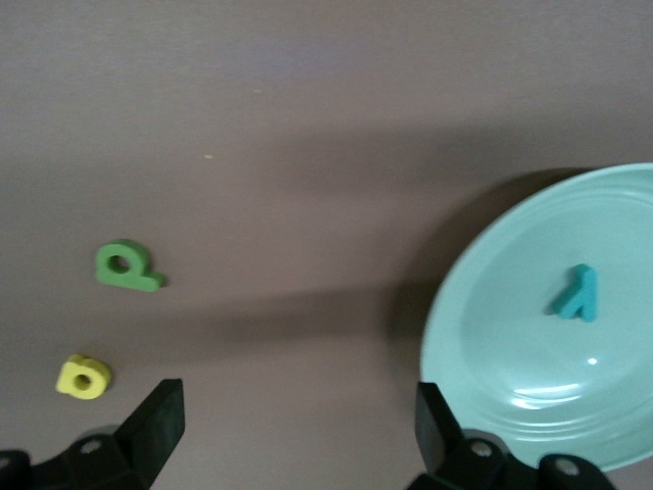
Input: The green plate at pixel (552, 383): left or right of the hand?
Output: right
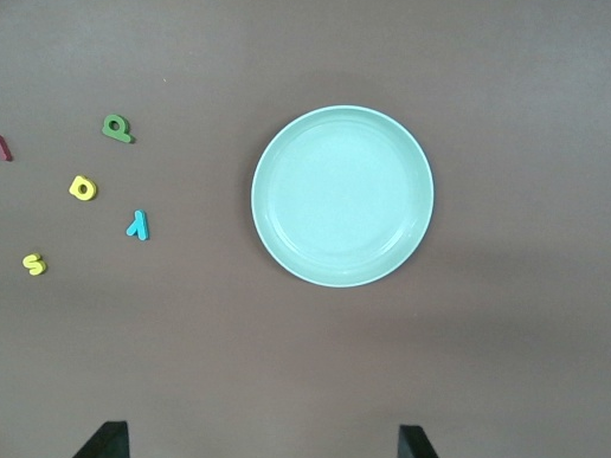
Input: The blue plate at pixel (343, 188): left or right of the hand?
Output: right
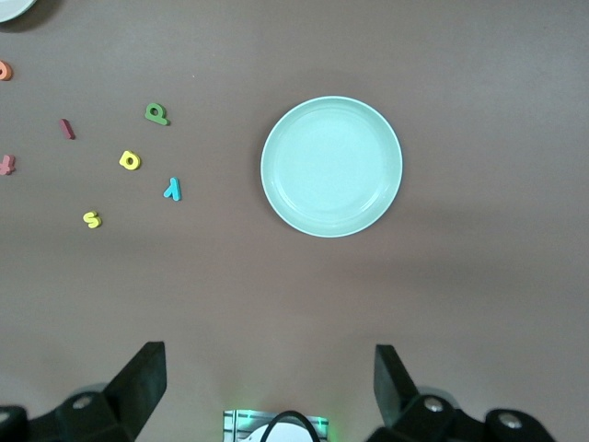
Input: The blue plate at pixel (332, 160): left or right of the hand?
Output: right
